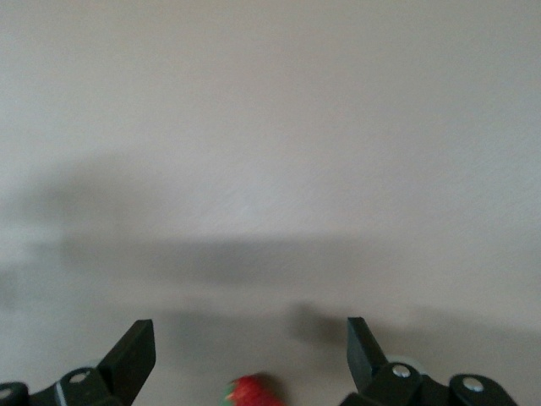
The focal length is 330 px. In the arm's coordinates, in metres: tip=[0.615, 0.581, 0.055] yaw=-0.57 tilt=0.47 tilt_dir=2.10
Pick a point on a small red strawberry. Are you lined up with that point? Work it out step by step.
Small red strawberry: pixel (247, 391)
Spot straight below the gripper: (292, 301)
Offset right in the picture ~ -0.030 m
Offset up in the picture ~ -0.060 m
Picture right, in the arm's axes = (cos(yaw), sin(yaw)) = (cos(-0.57), sin(-0.57)) = (0.842, -0.540)
Picture up, in the arm's axes = (-sin(yaw), cos(yaw)) = (0.540, 0.842)
Move = offset right * picture right + offset up * picture up = -0.030 * (0.842, -0.540) + (-0.060) * (0.540, 0.842) = (-0.058, -0.034) m
New position = tip + move = (0.615, 0.581) + (-0.058, -0.034) = (0.557, 0.547) m
Distance to move = sqrt((-0.058)**2 + (-0.034)**2) = 0.067 m
Lined up (within 0.02 m)? 0.067 >= 0.02, so no
